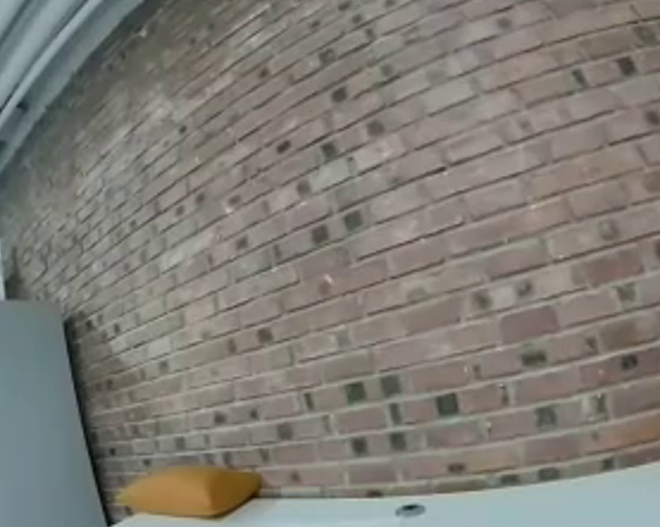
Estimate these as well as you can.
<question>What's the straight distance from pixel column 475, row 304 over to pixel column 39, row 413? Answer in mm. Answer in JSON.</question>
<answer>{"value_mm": 1267}</answer>
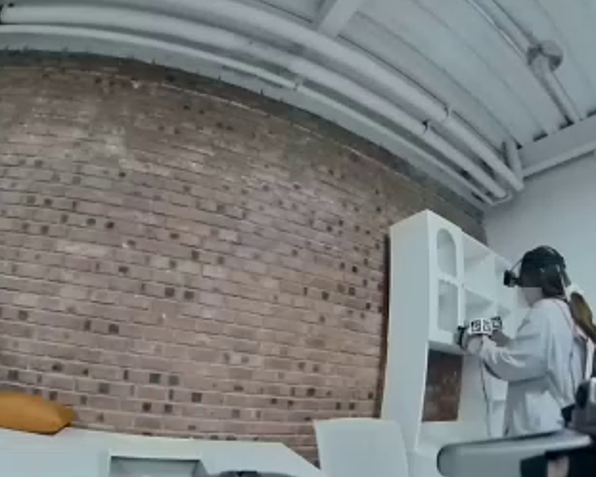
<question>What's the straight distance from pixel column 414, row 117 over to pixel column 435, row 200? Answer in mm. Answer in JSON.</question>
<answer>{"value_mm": 664}</answer>
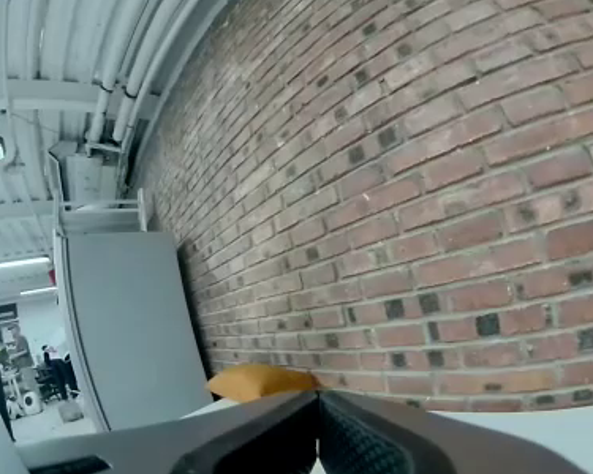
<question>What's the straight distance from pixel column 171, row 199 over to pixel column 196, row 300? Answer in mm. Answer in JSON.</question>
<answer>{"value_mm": 637}</answer>
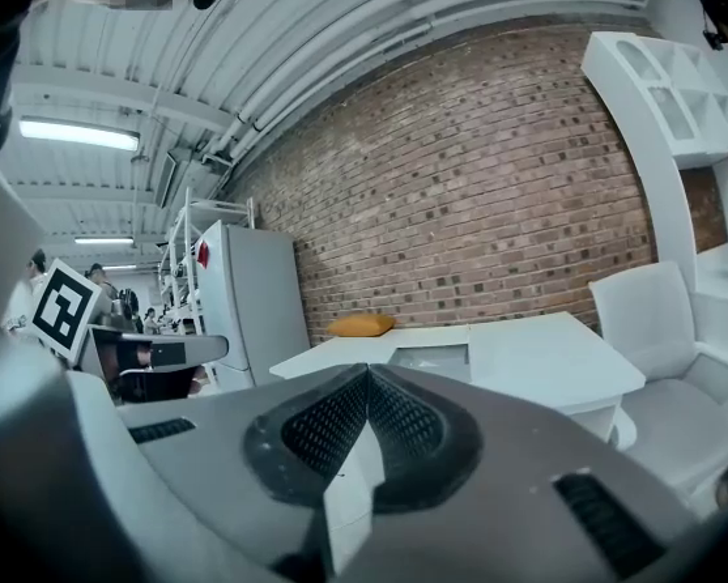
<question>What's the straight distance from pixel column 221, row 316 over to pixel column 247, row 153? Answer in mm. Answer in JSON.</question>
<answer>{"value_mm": 2002}</answer>
